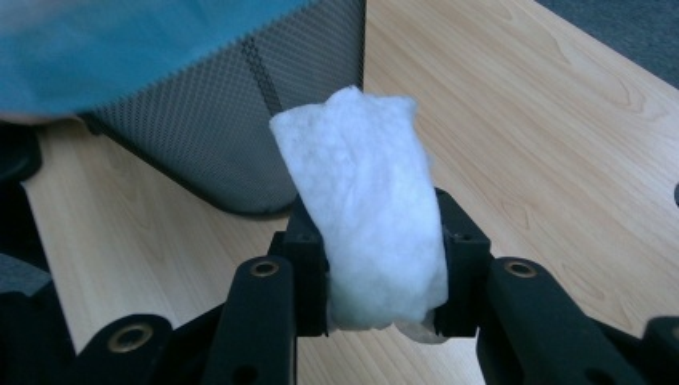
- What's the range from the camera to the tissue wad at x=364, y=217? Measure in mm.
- 79 millimetres
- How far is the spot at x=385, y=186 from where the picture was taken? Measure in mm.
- 81 millimetres
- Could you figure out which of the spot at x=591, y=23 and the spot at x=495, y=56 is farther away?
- The spot at x=591, y=23
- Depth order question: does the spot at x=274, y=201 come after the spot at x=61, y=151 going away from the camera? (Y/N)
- N
